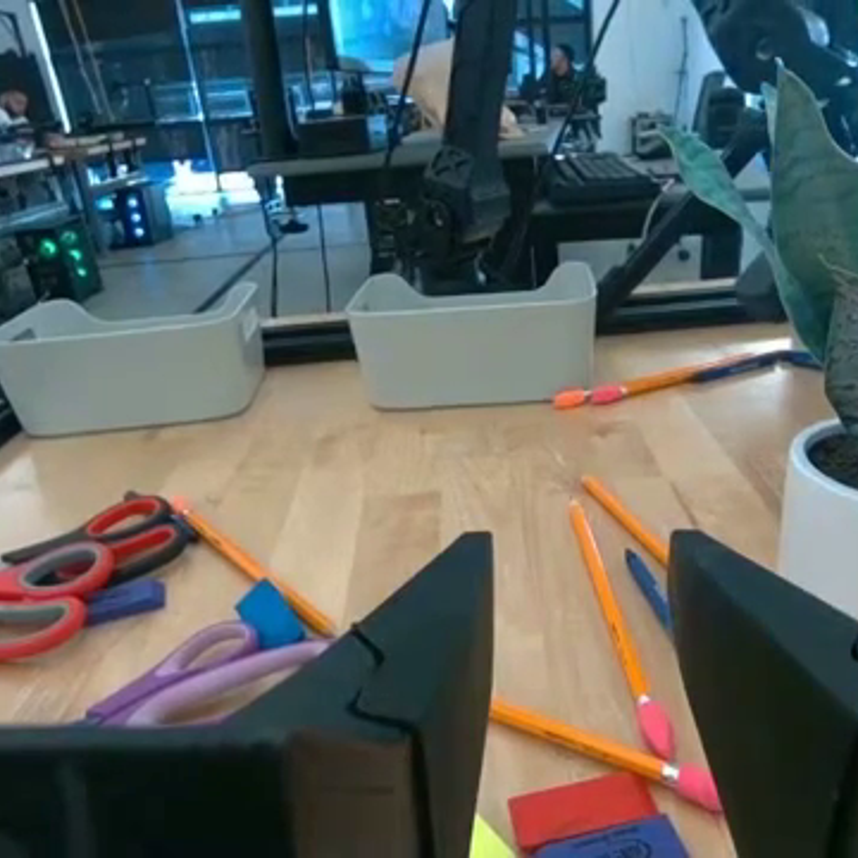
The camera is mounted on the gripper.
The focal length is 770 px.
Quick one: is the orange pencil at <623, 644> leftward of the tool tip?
No.
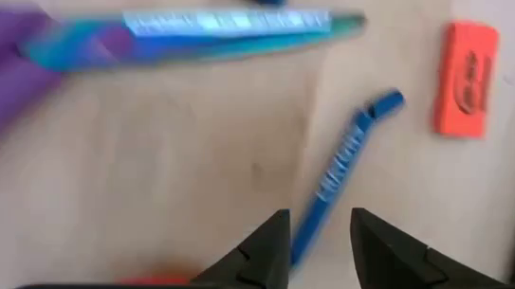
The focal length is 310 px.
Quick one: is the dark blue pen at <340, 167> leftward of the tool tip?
No.
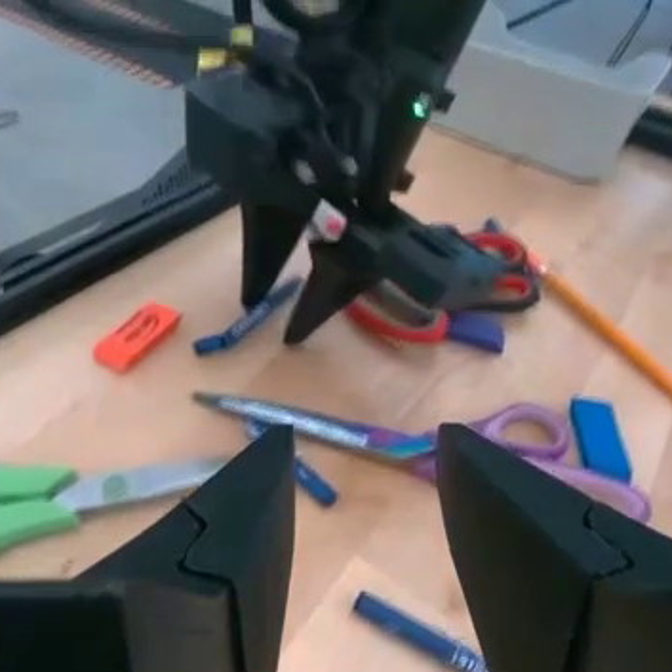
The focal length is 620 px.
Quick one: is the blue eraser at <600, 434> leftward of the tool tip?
No.
